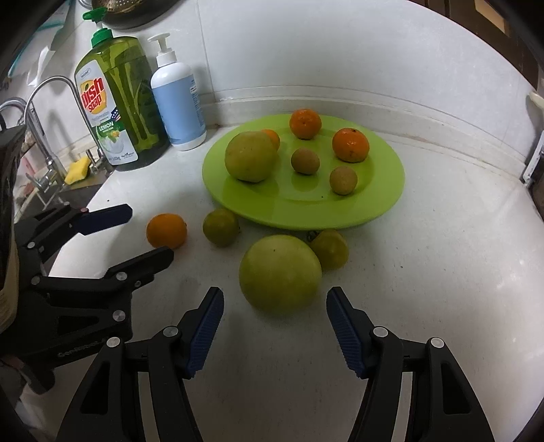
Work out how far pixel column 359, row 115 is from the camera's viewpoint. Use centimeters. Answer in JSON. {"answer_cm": 27}
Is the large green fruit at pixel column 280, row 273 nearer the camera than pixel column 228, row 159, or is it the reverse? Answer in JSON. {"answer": "large green fruit at pixel column 280, row 273"}
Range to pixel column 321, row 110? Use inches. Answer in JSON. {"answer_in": 11}
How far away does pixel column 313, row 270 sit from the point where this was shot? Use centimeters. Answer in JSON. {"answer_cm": 11}
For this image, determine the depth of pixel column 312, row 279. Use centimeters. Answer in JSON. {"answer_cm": 11}
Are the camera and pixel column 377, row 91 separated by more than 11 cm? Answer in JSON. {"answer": true}
